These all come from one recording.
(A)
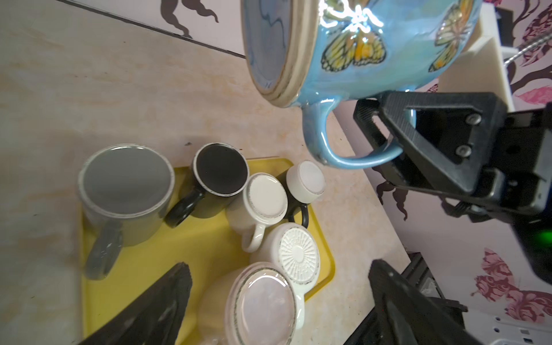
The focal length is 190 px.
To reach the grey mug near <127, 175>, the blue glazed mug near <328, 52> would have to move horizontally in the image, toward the left.
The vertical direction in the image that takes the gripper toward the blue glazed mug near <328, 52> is up.
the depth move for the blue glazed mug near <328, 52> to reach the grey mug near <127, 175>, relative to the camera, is farther
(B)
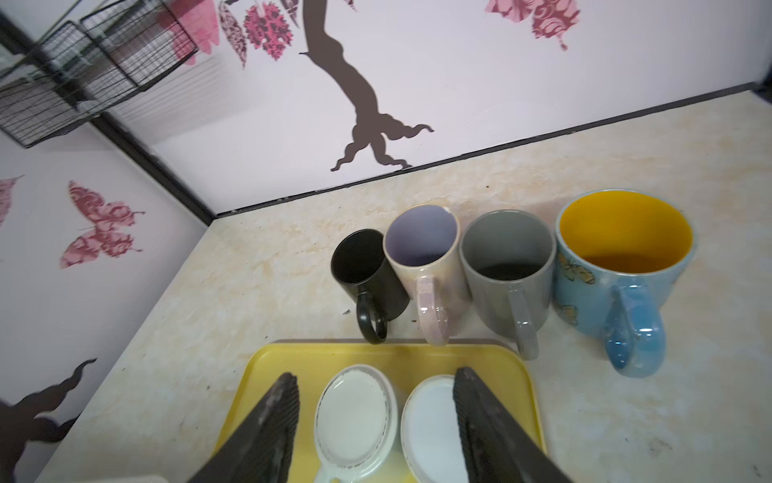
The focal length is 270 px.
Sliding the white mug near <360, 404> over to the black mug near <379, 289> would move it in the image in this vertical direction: up.
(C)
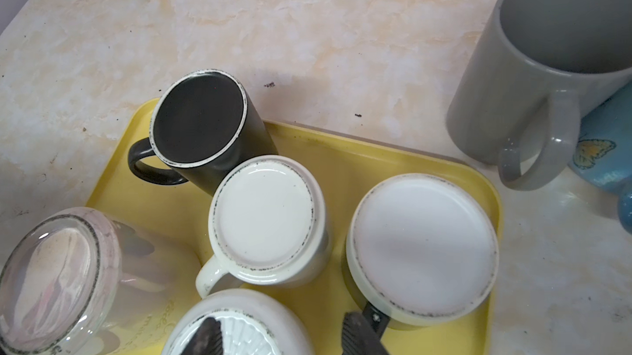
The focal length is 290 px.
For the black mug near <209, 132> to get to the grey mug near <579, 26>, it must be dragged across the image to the right.
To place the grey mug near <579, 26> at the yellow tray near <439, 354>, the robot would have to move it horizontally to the left in the image.
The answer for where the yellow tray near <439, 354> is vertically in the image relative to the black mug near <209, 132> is down.
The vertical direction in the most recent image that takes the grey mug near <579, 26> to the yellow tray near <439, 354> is down.
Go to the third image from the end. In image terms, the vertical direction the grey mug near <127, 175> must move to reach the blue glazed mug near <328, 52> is up.
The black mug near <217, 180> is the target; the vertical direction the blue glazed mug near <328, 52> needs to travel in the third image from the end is down.
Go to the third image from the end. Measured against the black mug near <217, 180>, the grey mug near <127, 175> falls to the left in the image.
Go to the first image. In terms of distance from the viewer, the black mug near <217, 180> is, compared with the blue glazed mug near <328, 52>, farther.
